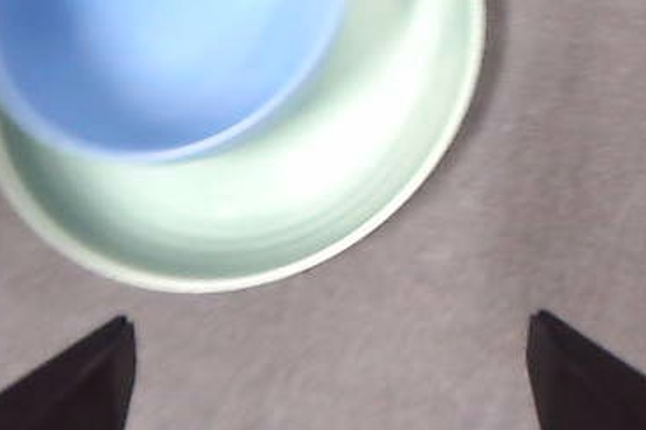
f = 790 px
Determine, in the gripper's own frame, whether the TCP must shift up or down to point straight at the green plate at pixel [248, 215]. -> down
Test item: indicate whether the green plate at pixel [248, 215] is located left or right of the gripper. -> left
